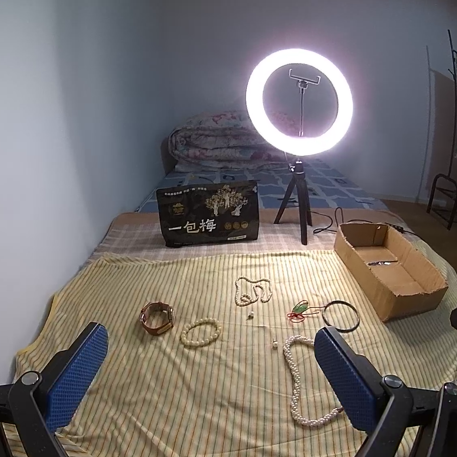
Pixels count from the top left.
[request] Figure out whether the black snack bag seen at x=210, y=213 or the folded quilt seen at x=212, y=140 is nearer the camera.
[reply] black snack bag
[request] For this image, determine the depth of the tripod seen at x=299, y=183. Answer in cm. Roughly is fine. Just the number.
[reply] 57
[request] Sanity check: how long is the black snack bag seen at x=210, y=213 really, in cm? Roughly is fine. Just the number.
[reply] 24
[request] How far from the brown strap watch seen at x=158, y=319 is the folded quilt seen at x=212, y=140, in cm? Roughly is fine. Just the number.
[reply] 110
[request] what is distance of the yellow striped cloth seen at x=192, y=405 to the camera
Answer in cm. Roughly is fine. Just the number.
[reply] 28
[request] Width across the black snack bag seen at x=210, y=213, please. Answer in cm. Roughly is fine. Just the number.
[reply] 14
